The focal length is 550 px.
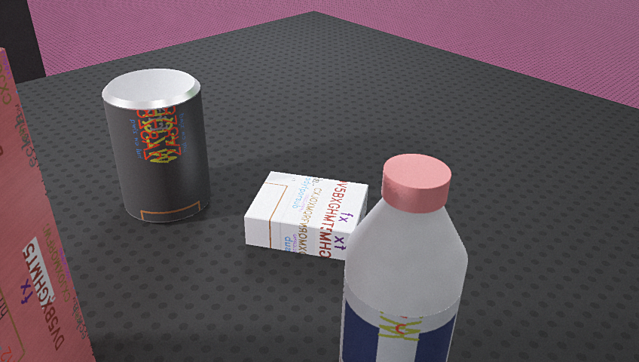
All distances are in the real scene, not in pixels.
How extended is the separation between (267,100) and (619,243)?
0.41m

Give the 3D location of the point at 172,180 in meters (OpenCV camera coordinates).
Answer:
(-0.116, 0.000, 0.436)

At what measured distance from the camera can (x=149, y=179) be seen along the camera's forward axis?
0.43m

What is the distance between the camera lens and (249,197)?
0.49 m

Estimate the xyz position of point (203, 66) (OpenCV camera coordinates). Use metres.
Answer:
(-0.160, -0.158, 0.765)

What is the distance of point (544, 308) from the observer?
1.265ft

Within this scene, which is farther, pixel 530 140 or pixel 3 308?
pixel 530 140

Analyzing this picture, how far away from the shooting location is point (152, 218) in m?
0.45

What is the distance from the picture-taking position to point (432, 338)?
0.27m

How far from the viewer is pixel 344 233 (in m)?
0.41

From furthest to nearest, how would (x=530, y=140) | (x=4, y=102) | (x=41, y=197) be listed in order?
(x=530, y=140) > (x=41, y=197) > (x=4, y=102)

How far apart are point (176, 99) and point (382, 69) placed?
420mm

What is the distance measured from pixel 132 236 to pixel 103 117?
0.771 feet

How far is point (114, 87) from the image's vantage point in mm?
422

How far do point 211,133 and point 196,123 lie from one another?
167 mm

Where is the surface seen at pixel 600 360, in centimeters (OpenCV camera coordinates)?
(17.7, 11.3, 34.9)

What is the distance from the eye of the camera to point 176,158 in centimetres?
42.9

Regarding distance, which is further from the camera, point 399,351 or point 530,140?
point 530,140

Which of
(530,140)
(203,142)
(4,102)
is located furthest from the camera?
(530,140)

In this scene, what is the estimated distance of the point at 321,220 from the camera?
0.42m

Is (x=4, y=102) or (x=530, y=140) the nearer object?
(x=4, y=102)

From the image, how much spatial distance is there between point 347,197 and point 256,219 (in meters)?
0.08

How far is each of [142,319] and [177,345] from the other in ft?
0.12
